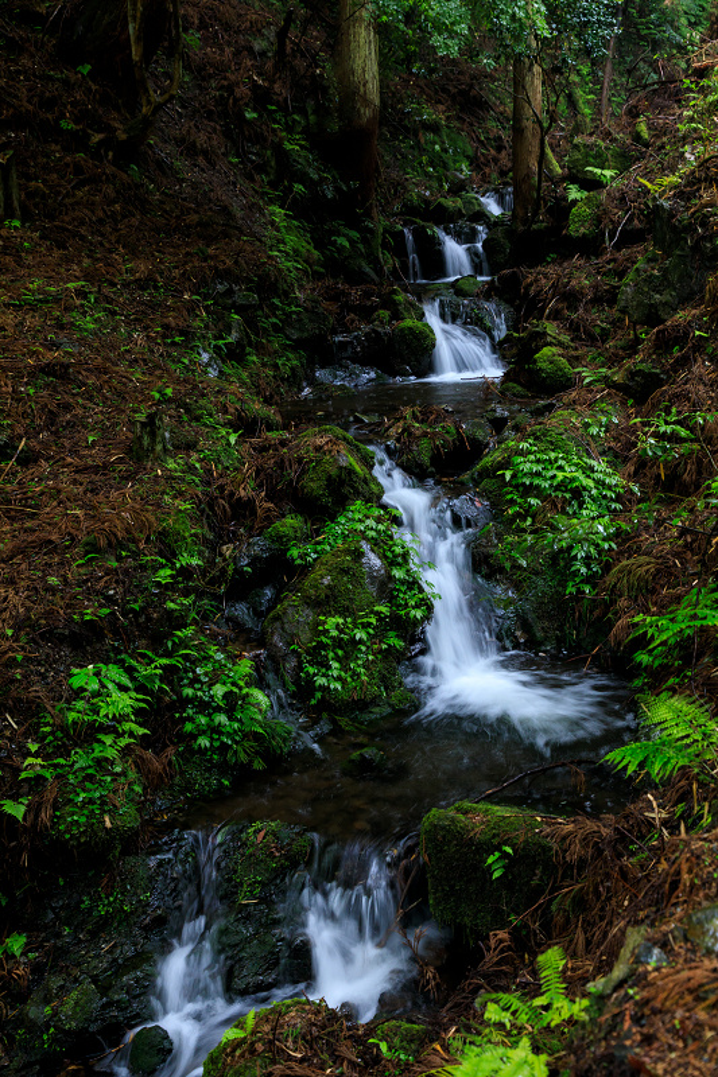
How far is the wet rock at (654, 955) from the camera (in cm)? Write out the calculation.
Opposite edges: (635, 953), (669, 961)
Actual span: about 9.1 cm
Span in the image = sqrt((669 - 635)^2 + (961 - 953)^2) = 35 px
Focal length: about 640 px
Depth = focal length * actual span / span in the image = 640 * 9.1 / 35 = 166.4 cm
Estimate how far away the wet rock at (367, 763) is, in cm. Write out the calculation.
Opposite edges: (342, 767), (387, 767)
Actual span: about 32.7 cm
Span in the image = 387 - 342 = 45 px
Depth = focal length * actual span / span in the image = 640 * 32.7 / 45 = 465.1 cm
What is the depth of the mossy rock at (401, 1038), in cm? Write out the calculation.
Opposite edges: (369, 1040), (425, 1040)
Actual span: about 22.7 cm
Span in the image = 425 - 369 = 56 px
Depth = focal length * actual span / span in the image = 640 * 22.7 / 56 = 259.4 cm
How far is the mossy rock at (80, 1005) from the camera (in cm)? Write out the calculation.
Opposite edges: (91, 981), (61, 1029)
Actual span: about 28.7 cm
Span in the image = sqrt((91 - 61)^2 + (1029 - 981)^2) = 57 px
Depth = focal length * actual span / span in the image = 640 * 28.7 / 57 = 322.2 cm
